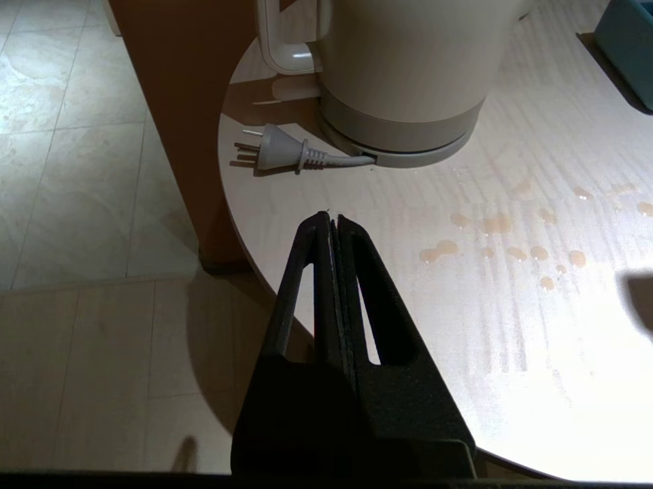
Comparing the spot at pixel x=617, y=424 and the spot at pixel x=368, y=213, the more distant object is the spot at pixel x=368, y=213.
Judging by eye, the spot at pixel x=21, y=224 is 1197 mm from the camera.
The distance from the spot at pixel x=590, y=243 to the spot at pixel x=67, y=46 is 1889 mm.
Taking depth into account, the spot at pixel x=21, y=224 and the spot at pixel x=3, y=286 are 195 mm apart.
